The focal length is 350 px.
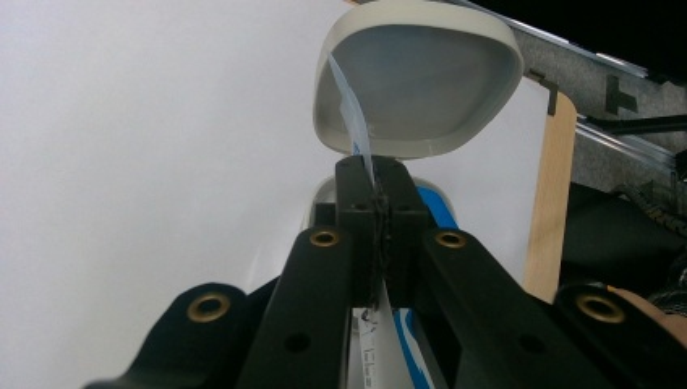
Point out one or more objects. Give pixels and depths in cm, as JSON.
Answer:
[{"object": "white bowl", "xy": [420, 80], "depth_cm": 13.7}]

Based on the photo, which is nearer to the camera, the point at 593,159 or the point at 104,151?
the point at 104,151

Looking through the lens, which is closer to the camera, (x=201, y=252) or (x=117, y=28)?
(x=201, y=252)

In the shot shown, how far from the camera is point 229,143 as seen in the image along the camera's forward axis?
279mm

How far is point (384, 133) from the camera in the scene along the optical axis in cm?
16.7

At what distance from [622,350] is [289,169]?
245 mm

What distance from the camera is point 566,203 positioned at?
1.093 ft

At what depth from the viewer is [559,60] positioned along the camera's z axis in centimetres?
129.5

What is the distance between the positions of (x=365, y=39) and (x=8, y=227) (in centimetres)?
26.4

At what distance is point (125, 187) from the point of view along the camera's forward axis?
252 millimetres

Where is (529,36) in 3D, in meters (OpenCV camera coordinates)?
(0.694, -0.592, 1.306)

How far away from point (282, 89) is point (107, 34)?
0.15m

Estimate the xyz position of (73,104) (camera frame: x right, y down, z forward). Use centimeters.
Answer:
(-20.8, -6.9, 26.8)

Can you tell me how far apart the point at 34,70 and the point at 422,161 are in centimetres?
31.9

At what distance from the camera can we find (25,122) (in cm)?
25.7

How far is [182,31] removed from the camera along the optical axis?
0.31 meters

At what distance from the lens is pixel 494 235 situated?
0.29 meters

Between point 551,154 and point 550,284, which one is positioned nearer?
point 550,284
